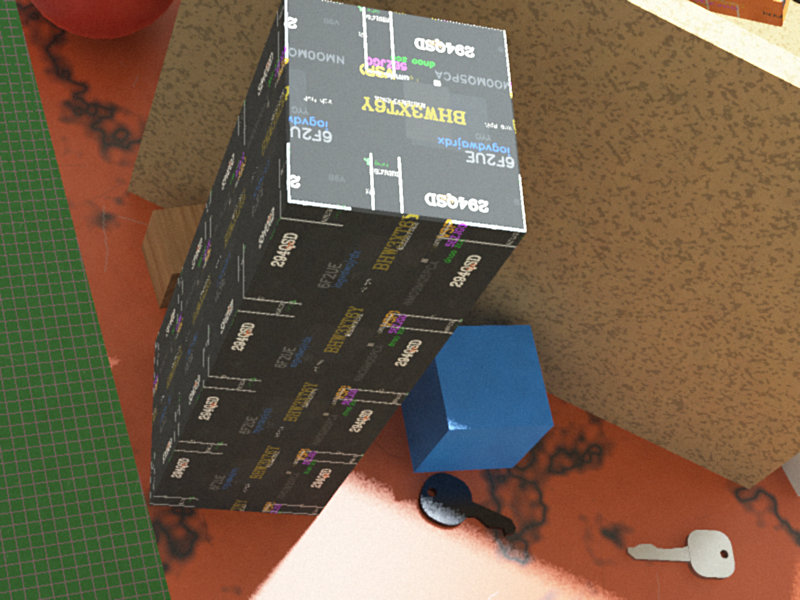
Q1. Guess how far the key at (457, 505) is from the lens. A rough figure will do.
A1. 604 millimetres

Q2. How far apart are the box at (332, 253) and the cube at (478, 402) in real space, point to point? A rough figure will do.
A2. 187 millimetres

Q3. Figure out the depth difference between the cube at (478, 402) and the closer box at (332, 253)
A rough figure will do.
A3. 173 millimetres

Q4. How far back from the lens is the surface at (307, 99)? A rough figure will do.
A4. 402 millimetres

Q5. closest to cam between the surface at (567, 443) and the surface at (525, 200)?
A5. the surface at (525, 200)

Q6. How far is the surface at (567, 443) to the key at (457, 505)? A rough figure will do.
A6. 63 millimetres

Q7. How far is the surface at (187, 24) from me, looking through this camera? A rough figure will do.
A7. 535 millimetres

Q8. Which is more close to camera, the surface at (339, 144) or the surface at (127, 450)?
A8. the surface at (339, 144)

